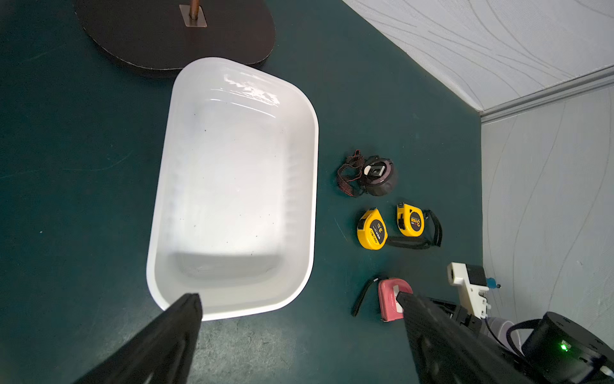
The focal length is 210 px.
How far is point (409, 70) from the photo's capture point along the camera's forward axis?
0.48 meters

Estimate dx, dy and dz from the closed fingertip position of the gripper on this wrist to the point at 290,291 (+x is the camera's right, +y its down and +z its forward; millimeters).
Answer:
(-16, 64, 155)

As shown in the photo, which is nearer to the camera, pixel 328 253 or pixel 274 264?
pixel 274 264

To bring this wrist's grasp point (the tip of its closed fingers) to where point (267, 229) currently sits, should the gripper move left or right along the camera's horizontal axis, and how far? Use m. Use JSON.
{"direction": "left", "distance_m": 0.050}

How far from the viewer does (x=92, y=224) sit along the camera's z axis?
8.35 inches

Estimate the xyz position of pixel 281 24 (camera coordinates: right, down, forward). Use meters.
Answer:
(-0.035, -0.239, 0.339)

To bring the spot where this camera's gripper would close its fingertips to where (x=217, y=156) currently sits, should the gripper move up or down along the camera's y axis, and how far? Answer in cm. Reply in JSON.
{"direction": "up", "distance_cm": 8.7}

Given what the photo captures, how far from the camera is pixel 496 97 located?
57.4cm

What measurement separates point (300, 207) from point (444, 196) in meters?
0.40

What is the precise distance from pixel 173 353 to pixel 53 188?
0.23 meters

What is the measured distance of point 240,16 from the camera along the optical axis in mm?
286

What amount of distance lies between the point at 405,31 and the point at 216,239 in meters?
0.52

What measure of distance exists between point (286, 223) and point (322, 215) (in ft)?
0.21

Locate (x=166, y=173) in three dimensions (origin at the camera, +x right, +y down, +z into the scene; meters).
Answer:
(-0.124, -0.011, 0.193)

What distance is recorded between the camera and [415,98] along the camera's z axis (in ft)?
1.59

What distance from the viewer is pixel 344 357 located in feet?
1.08

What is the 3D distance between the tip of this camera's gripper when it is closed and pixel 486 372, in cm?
6.2

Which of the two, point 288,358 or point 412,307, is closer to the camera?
point 412,307

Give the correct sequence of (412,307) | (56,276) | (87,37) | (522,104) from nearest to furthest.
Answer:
1. (412,307)
2. (56,276)
3. (87,37)
4. (522,104)

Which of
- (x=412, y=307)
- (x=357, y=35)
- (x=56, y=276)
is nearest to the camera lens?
(x=412, y=307)

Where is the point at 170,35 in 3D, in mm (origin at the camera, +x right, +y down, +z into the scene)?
(-153, -162, 246)

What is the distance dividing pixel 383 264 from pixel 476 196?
37.8 centimetres

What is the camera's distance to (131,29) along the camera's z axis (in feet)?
0.75

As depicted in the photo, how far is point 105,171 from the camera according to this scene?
0.724 feet

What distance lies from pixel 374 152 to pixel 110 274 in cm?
40.6

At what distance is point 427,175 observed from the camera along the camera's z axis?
477 millimetres
